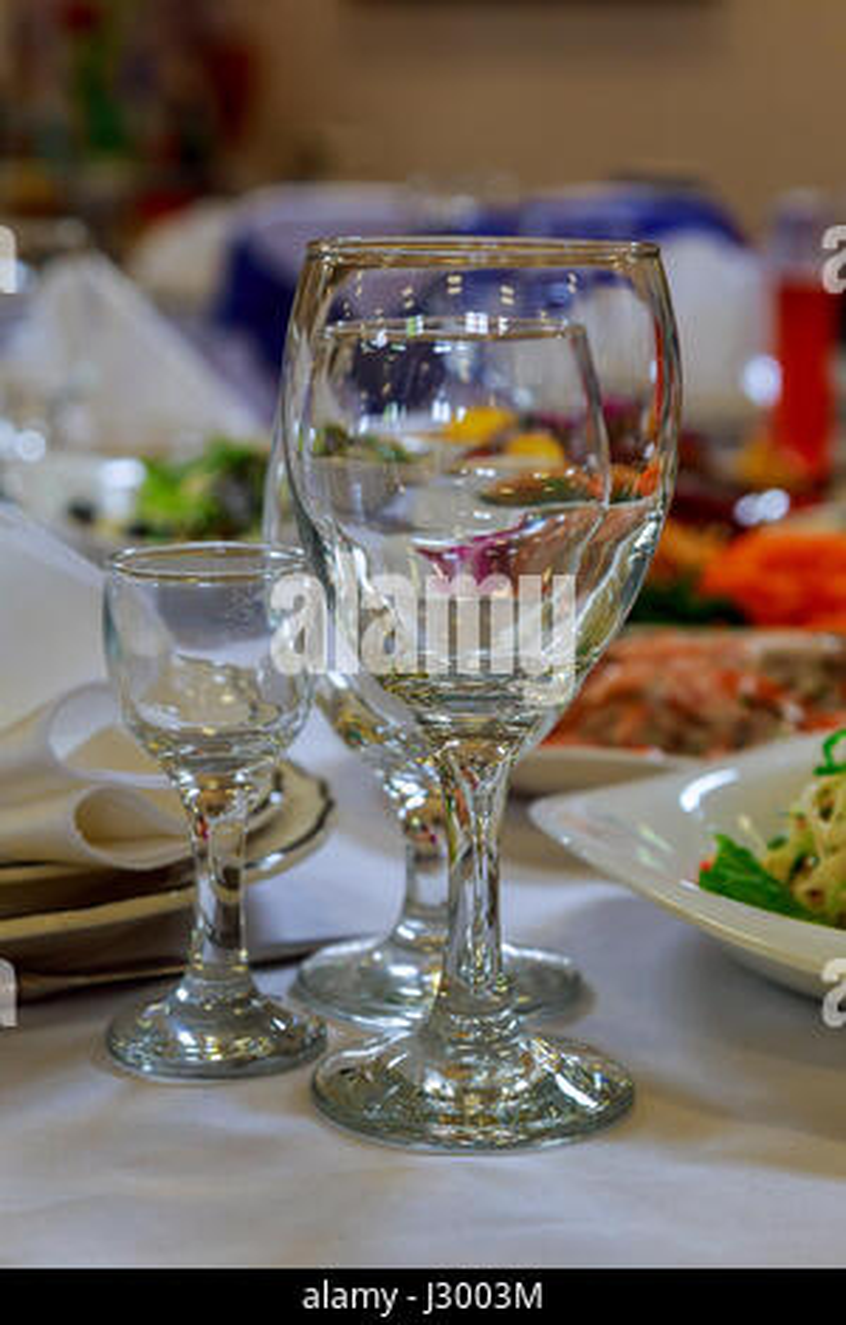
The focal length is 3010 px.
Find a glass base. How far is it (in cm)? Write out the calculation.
Position in the image: (472, 1092)
Edges: (314, 1092), (633, 1095)
Size in pixels = √((633 − 314)² + (1095 − 1092)²) = 319 px
Actual size ≈ 6.3 cm
Depth = focal length × actual size ÷ size in pixels = 3010 × 6.3 ÷ 319 = 59.4 cm
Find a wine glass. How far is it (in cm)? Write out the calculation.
Position in the image: (475, 587)
Edges: (475, 1145), (483, 241)
Size in pixels = √((483 − 475)² + (1145 − 241)²) = 904 px
Actual size ≈ 17.4 cm
Depth = focal length × actual size ÷ size in pixels = 3010 × 17.4 ÷ 904 = 57.9 cm
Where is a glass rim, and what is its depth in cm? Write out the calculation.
Position in the image: (477, 252)
Edges: (305, 249), (658, 252)
Size in pixels = √((658 − 305)² + (252 − 249)²) = 353 px
Actual size ≈ 6.8 cm
Depth = focal length × actual size ÷ size in pixels = 3010 × 6.8 ÷ 353 = 58.0 cm
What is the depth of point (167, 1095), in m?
0.603
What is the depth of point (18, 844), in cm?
64.3
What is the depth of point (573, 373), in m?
0.580
